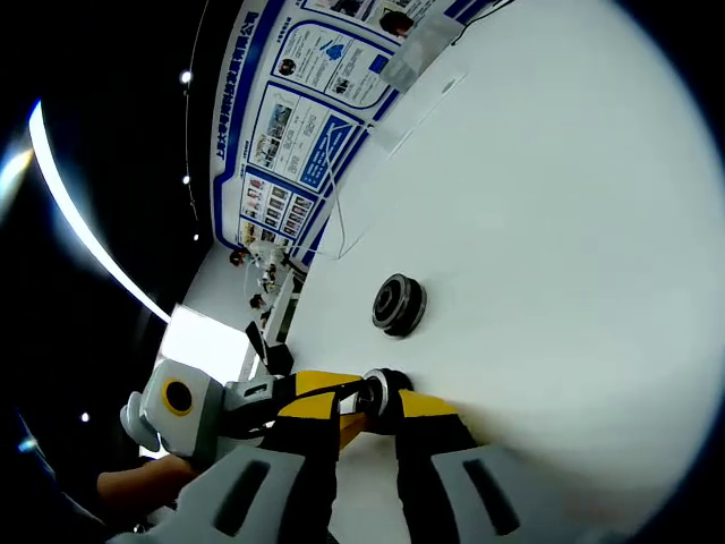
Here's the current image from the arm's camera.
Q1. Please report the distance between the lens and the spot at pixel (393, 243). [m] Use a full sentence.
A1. The camera is separated from the spot at pixel (393, 243) by 0.250 meters.

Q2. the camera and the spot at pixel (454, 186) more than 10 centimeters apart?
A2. Yes

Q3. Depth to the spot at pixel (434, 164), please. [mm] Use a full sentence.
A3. In this image, the depth of the spot at pixel (434, 164) is roughly 235 millimeters.

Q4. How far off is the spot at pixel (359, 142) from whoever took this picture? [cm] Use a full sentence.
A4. The camera sees the spot at pixel (359, 142) at a depth of 211.1 centimeters.

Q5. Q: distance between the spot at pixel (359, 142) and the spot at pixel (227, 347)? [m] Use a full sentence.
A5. The real-world distance between the spot at pixel (359, 142) and the spot at pixel (227, 347) is approximately 3.677 meters.

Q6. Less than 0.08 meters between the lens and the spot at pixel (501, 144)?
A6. No

